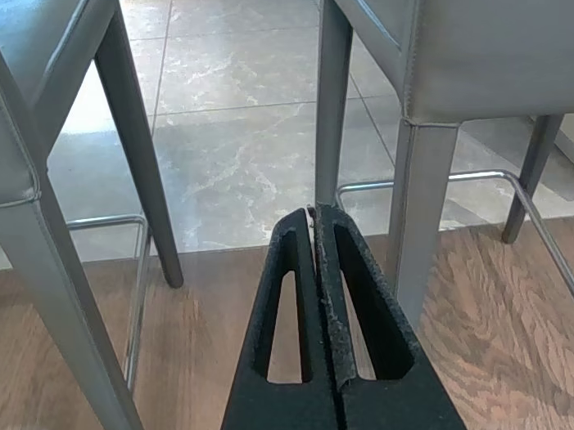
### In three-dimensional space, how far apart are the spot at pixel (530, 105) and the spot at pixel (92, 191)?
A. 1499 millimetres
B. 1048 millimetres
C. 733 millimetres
B

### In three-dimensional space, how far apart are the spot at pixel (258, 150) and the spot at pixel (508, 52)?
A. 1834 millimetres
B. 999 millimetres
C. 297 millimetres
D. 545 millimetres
B

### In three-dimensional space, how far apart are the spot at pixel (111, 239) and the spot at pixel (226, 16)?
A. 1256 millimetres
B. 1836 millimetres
A

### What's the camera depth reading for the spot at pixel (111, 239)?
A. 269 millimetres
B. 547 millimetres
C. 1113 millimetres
C

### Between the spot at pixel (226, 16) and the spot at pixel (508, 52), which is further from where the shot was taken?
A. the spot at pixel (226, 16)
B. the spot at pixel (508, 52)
A

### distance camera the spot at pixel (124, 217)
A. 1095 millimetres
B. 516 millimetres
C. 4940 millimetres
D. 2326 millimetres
A

